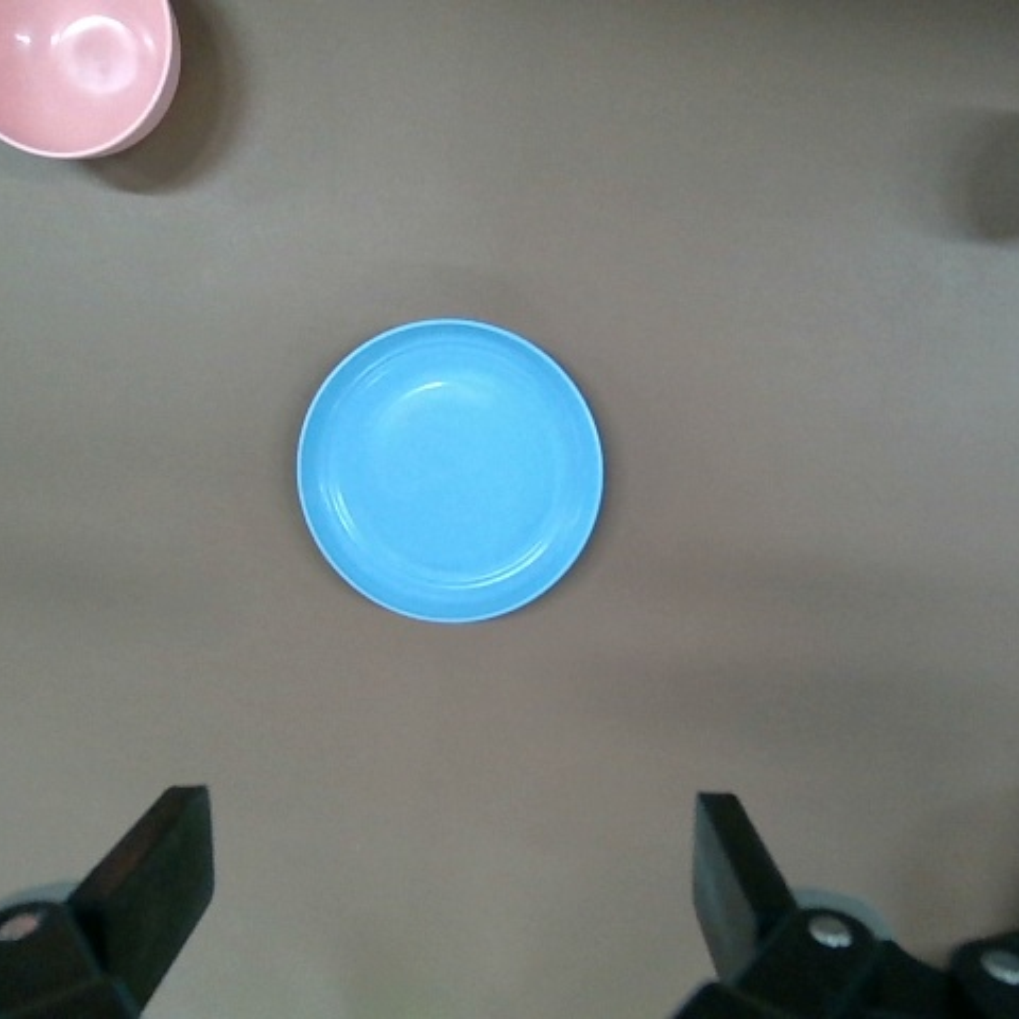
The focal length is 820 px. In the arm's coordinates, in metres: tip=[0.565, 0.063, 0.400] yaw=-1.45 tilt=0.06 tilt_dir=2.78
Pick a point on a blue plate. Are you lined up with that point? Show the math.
Blue plate: at (451, 472)
Where the gripper would land: (508, 504)
Offset right in the picture ≈ -0.039 m
Offset up in the picture ≈ 0.022 m
Picture right, in the arm's axes = (cos(yaw), sin(yaw)) = (cos(-1.45), sin(-1.45)) = (0.121, -0.993)
Picture up, in the arm's axes = (-sin(yaw), cos(yaw)) = (0.993, 0.121)
Move = offset right · picture right + offset up · picture up = -0.039 · (0.121, -0.993) + 0.022 · (0.993, 0.121) = (0.017, 0.041) m
New position = tip + move = (0.565, 0.063) + (0.017, 0.041) = (0.582, 0.104) m
Length of the move = √(0.017² + 0.041²) = 0.044 m
Lined up (within 0.02 m)? 0.044 ≥ 0.02, so no
